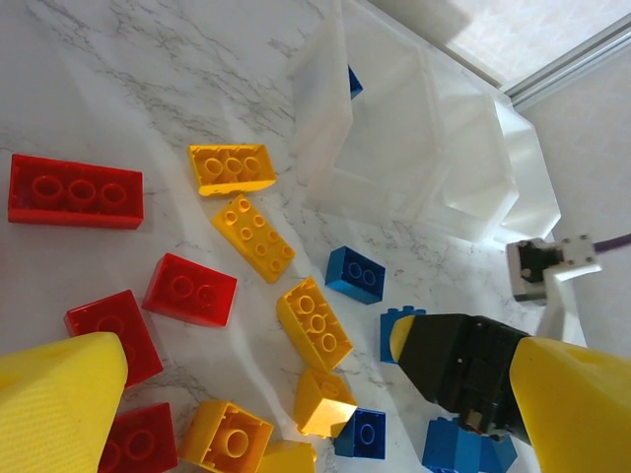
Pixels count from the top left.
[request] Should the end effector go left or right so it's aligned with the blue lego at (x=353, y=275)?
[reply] right
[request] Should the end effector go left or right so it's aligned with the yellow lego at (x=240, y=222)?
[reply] left
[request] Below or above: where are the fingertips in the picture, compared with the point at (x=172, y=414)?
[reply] above
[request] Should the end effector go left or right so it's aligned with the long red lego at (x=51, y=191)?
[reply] left
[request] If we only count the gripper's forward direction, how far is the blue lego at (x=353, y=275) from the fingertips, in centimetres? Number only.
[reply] 19.6
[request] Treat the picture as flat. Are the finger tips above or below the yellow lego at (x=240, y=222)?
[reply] below
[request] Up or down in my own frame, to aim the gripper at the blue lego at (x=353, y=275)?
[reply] down
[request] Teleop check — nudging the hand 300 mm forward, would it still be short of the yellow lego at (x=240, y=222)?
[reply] no
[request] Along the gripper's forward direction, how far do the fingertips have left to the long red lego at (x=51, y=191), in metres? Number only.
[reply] 0.119
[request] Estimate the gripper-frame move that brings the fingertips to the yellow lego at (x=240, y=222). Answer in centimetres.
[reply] 5.8 left / 5.8 down / 17.9 forward
